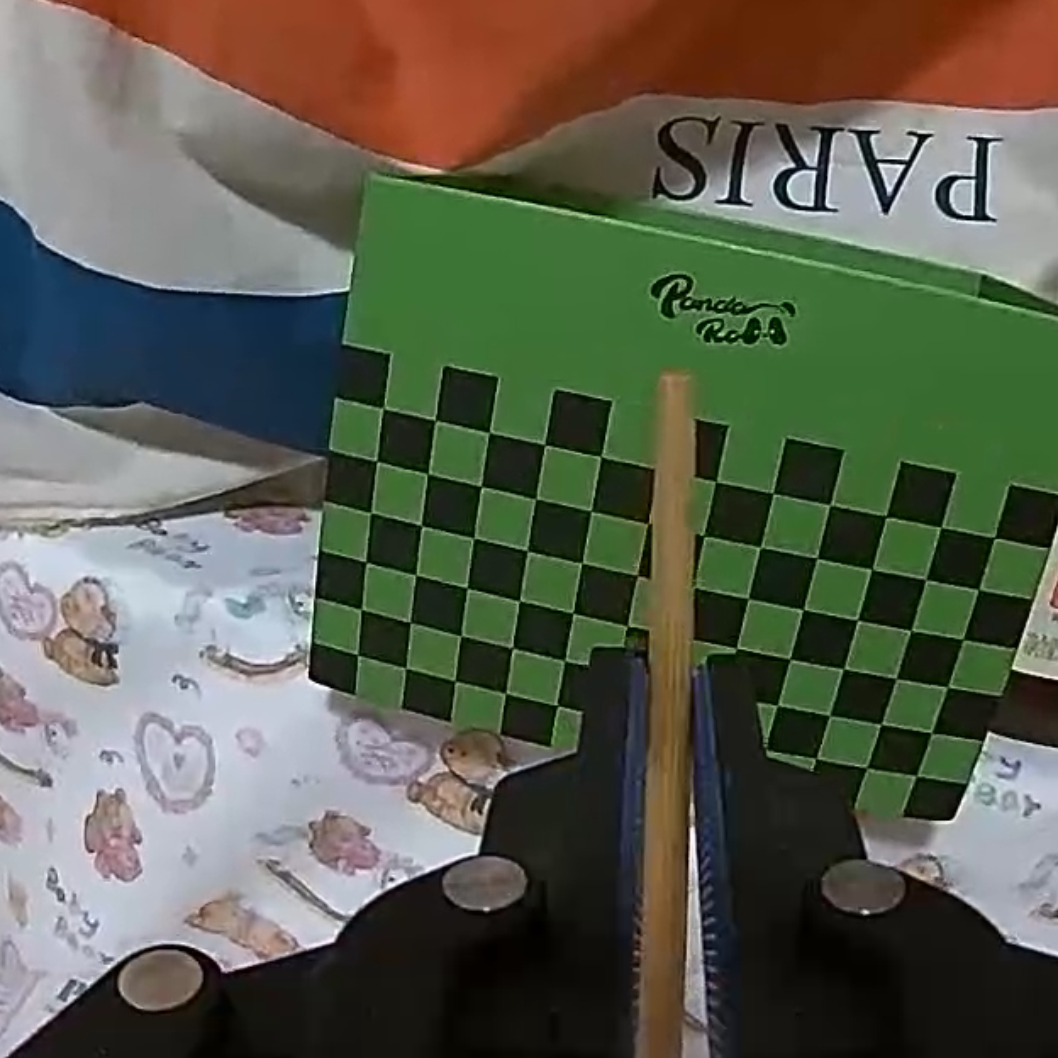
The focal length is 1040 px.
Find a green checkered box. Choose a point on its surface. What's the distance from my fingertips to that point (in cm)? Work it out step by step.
Where the fingertips would meet: pixel (652, 682), depth ≈ 13.1 cm
Green checkered box: pixel (890, 416), depth ≈ 22.8 cm
Ahead = object depth - fingertip depth = 22.8 - 13.1 = 9.7 cm
Right of the fingertips ≈ 5.3 cm
Down from the fingertips ≈ -3.4 cm
Total distance = sqrt(ahead^2 + right^2 + down^2) = sqrt(9.7^2 + 5.3^2 + (-3.4)^2) = 11.6 cm
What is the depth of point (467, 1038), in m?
0.067
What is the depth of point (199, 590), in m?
0.291
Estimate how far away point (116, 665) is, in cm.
29.0
